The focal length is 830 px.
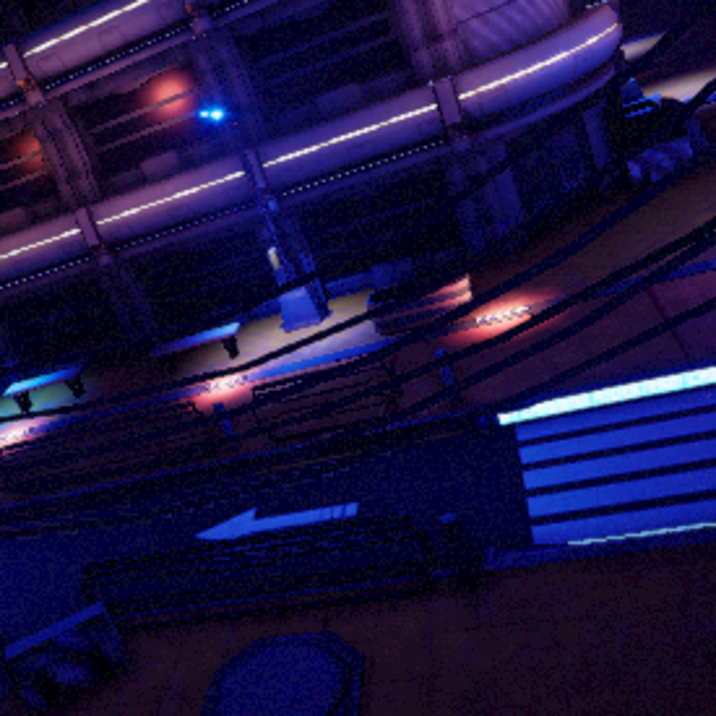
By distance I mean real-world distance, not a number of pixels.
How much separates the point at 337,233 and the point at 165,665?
13.8 meters

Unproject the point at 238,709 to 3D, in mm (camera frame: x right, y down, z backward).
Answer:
(-1519, 4217, -10089)

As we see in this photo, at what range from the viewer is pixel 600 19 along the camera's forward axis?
20992mm

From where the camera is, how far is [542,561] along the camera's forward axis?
37.2ft

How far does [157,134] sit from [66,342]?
24.0ft

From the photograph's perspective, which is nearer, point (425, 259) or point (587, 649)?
point (587, 649)

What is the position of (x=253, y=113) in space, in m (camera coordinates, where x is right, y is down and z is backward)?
(-2.77, -6.25, -20.90)

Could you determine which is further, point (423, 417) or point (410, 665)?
point (423, 417)

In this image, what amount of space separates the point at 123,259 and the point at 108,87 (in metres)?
4.73

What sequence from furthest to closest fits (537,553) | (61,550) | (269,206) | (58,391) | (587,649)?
(58,391)
(269,206)
(61,550)
(537,553)
(587,649)

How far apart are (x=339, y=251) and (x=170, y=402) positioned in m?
6.32

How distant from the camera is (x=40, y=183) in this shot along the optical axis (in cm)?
2256

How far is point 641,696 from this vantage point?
9171 millimetres

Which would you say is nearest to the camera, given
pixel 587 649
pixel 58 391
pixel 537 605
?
pixel 587 649

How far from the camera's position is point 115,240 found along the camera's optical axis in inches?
866

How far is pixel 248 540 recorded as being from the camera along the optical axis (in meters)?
11.2

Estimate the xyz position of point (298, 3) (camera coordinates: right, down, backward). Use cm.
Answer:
(-158, -862, -2007)

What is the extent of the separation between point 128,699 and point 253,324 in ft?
44.7

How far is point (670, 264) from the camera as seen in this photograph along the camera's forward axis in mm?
2961

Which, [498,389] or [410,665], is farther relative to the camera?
[498,389]

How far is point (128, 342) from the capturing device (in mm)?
3764

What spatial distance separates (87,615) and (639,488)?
7802 millimetres

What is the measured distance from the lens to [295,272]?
2283 centimetres
